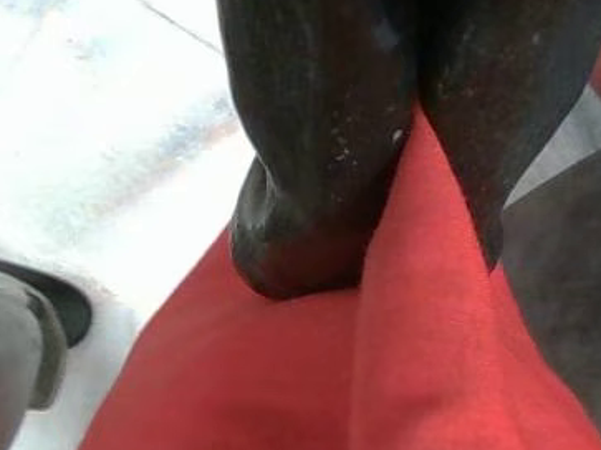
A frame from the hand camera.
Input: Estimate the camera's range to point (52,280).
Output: 59.3 centimetres
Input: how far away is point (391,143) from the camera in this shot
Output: 6.1 centimetres
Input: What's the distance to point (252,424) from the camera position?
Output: 8.1 centimetres
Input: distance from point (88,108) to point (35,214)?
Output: 11.2 centimetres
